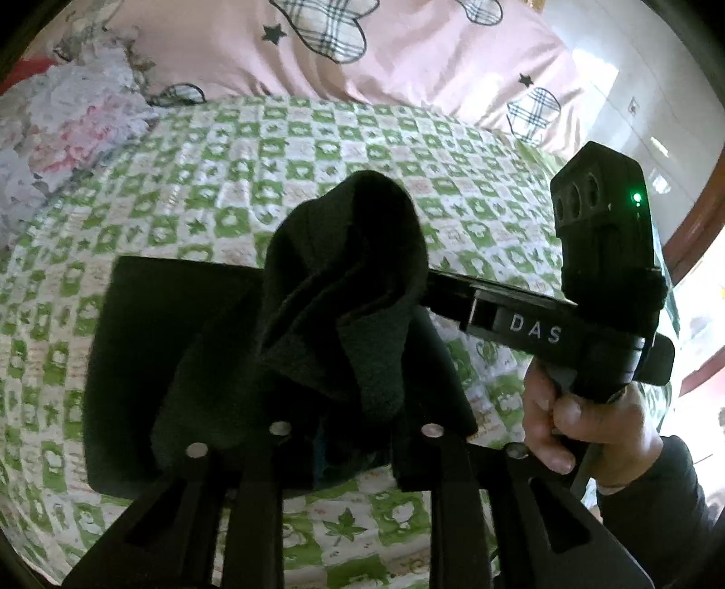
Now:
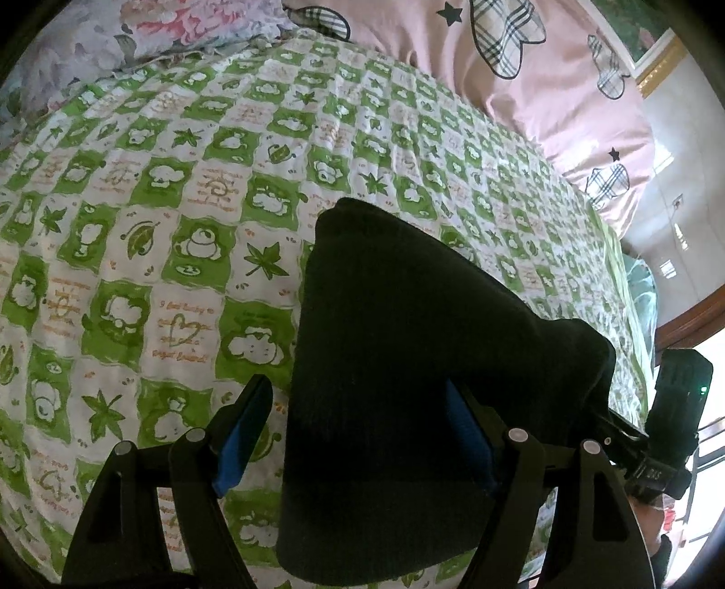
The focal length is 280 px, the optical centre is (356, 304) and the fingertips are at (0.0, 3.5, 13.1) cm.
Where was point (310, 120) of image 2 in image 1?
[156, 196]
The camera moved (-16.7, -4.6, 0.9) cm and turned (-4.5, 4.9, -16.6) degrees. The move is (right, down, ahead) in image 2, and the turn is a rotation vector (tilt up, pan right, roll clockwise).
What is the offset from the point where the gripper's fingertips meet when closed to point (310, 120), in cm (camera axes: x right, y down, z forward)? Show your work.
Match in image 1: (156, 196)
Lens distortion: too large to triangulate
Estimated depth ≈ 21.2 cm
Right of the camera ≈ -4.2 cm
Down from the camera ≈ -16.7 cm
From the fingertips = (right, down, depth) - fingertips = (-4.2, -16.7, 21.2) - (0.0, 3.5, 13.1) = (-4.2, -20.2, 8.1) cm
Would the fingertips close on that exact spot? no
